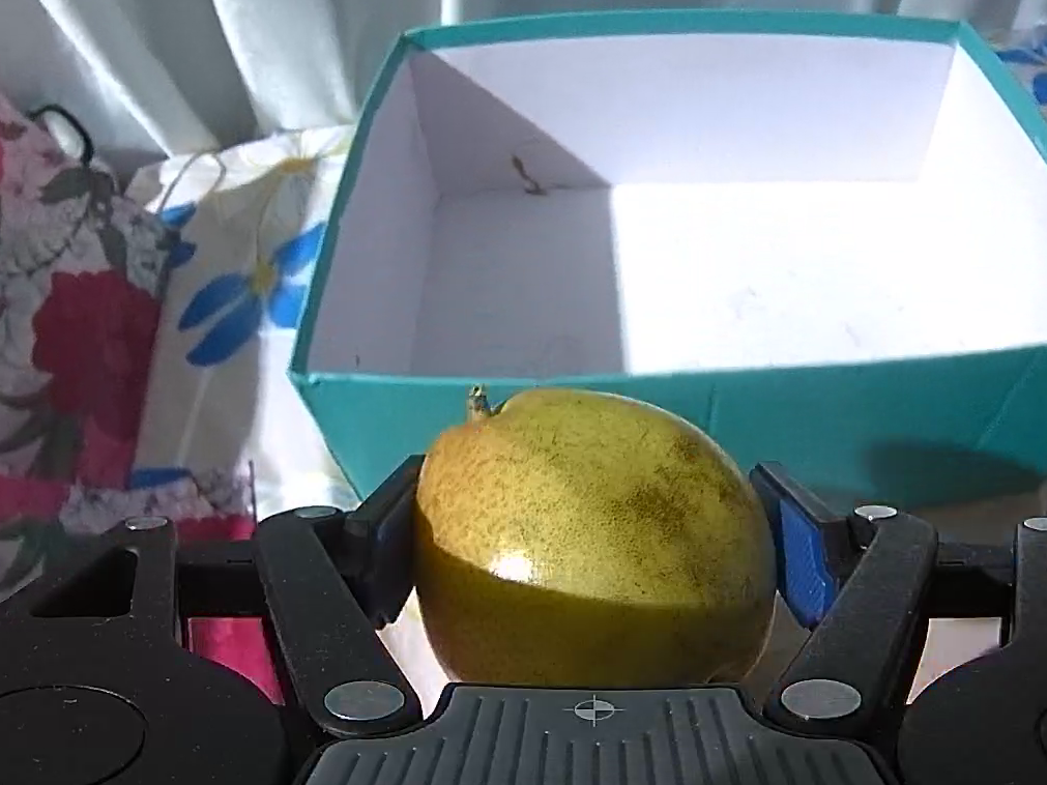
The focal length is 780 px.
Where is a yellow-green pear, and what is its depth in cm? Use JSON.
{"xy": [591, 539], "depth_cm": 10.3}
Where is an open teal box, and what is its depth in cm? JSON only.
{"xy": [832, 419], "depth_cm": 23.6}
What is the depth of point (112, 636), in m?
0.062
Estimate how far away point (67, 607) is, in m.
0.070
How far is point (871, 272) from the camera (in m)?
0.381
